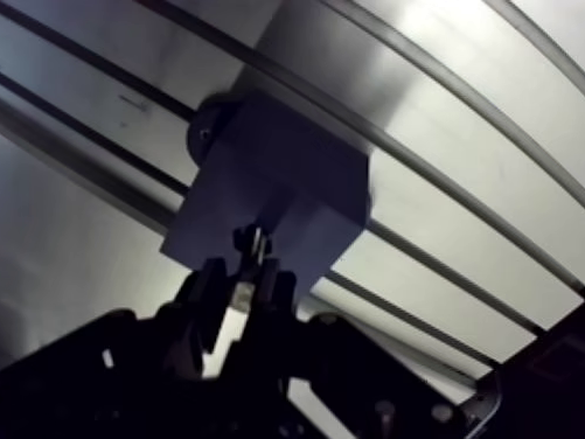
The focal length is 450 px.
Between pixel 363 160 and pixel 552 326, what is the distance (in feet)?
0.671

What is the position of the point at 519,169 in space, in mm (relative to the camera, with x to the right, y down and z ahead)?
(130, -30, 235)

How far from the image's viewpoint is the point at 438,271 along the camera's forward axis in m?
0.288

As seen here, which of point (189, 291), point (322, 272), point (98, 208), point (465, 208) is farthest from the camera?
point (98, 208)

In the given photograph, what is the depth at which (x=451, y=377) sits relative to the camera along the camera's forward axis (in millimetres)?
334

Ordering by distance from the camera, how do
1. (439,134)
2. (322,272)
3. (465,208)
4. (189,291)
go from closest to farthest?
1. (189,291)
2. (322,272)
3. (439,134)
4. (465,208)

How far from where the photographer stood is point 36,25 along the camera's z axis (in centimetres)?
23.6

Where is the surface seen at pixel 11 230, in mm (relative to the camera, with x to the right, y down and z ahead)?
(-237, 8, 322)

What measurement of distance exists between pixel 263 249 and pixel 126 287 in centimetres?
18.2

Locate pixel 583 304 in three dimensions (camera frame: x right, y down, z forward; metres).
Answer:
(0.221, 0.064, 0.284)

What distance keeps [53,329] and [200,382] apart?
1.210 feet

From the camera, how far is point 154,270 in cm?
31.6

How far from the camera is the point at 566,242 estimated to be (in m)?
0.254

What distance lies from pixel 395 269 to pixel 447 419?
8.14 inches

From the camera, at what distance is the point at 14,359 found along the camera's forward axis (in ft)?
1.470

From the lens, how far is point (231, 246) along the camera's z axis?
21.0cm

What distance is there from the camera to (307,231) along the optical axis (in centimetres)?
19.8

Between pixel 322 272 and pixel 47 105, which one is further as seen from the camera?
pixel 47 105

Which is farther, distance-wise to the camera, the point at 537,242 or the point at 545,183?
the point at 537,242

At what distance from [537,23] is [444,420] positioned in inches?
7.82

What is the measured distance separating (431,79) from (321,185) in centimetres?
8.4

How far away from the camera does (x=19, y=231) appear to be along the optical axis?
0.320m

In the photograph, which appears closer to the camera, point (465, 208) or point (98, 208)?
point (465, 208)
